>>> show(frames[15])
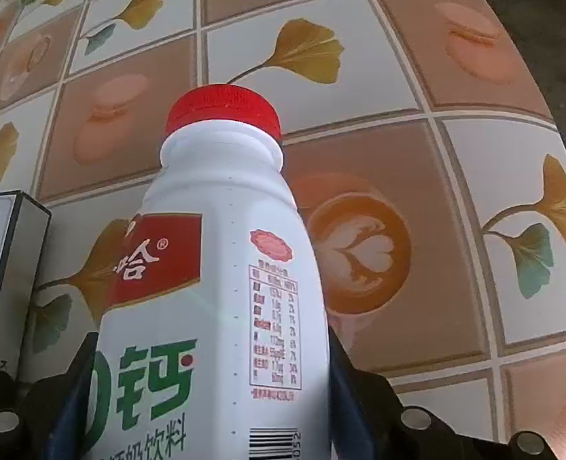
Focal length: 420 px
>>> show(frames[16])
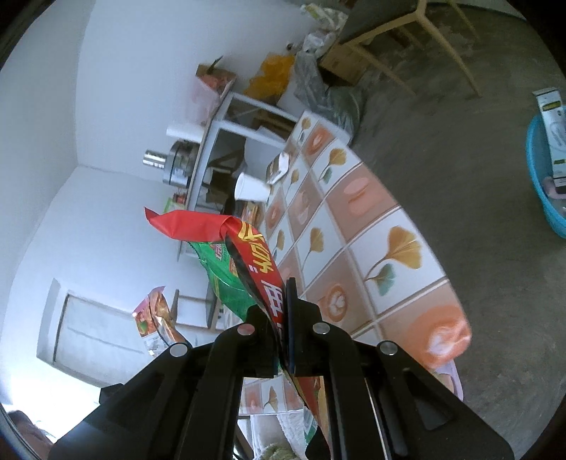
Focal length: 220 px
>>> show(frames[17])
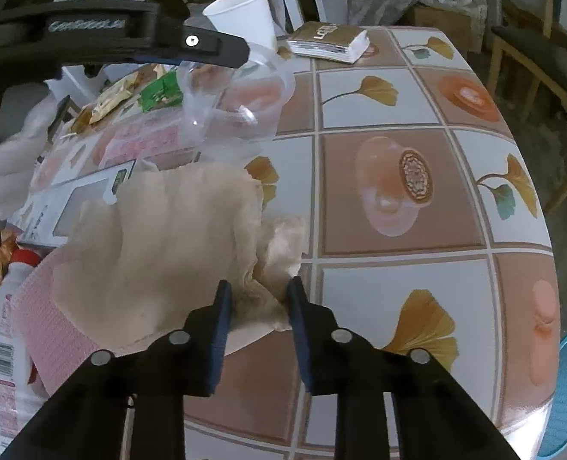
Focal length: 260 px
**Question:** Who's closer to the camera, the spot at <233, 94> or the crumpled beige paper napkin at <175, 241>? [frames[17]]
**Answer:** The crumpled beige paper napkin at <175, 241> is closer to the camera.

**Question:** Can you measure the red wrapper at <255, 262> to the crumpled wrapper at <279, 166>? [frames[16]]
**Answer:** Straight line: 41.8 cm.

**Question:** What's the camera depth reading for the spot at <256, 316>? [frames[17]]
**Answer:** About 11.7 cm.

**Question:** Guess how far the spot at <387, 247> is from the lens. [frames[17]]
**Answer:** The spot at <387, 247> sits about 13.0 cm away.

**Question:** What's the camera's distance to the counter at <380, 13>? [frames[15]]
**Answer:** The depth is 19.1 cm.

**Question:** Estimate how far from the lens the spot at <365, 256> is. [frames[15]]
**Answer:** It's about 14.3 cm away.

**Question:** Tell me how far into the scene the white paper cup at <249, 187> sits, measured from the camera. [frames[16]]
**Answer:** I'd estimate 55.4 cm.

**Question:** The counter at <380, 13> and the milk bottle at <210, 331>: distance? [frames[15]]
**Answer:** Around 18.4 cm.

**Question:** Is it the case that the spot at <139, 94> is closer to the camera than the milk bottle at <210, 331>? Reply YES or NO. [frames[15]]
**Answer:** NO

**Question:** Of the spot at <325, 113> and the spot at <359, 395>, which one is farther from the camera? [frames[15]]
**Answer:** The spot at <325, 113> is further.

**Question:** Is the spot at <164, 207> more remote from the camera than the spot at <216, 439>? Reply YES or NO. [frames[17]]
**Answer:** YES

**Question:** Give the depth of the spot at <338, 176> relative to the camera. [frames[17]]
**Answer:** That's 15.9 cm.

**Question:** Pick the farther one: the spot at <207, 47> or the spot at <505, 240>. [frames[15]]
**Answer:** The spot at <207, 47> sits farther back.

